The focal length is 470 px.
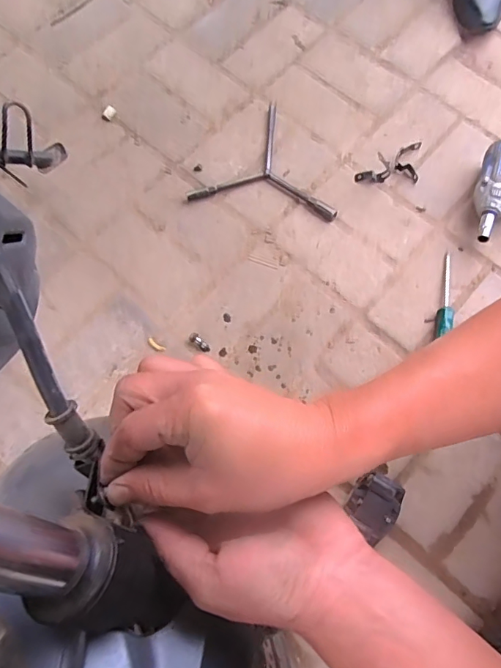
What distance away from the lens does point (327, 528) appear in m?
0.241

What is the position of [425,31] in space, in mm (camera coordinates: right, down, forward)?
(329, -554, 896)

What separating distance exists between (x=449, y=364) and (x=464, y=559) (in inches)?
17.18

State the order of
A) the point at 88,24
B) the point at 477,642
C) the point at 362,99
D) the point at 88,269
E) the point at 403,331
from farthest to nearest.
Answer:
1. the point at 88,24
2. the point at 362,99
3. the point at 88,269
4. the point at 403,331
5. the point at 477,642

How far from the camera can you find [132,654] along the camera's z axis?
249mm

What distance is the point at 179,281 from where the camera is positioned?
75.1 centimetres

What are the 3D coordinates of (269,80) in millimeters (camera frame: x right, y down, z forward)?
(39, -439, 880)

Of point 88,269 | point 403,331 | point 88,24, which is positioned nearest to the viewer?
point 403,331

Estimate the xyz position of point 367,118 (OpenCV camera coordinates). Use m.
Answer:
(0.206, -0.368, 0.835)

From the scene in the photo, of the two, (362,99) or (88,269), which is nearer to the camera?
(88,269)

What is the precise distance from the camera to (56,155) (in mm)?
776

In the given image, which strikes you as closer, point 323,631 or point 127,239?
point 323,631

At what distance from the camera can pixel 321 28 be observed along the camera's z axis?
3.032 feet

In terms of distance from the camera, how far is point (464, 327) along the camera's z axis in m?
0.280

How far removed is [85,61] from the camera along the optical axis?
927mm

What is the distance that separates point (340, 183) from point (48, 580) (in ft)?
2.346

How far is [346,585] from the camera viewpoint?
22.2 centimetres

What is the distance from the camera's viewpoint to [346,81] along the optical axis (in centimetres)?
86.7

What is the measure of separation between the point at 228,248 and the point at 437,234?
32.9 cm

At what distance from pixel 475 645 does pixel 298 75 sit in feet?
2.953

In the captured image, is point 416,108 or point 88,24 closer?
point 416,108

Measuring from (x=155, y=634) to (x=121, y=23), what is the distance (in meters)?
1.011

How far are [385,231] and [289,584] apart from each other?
0.625m
